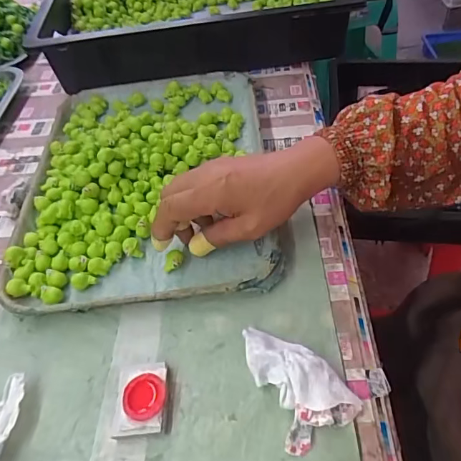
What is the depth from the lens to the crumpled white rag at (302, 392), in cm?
32.1
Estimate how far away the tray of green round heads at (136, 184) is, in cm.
47.4
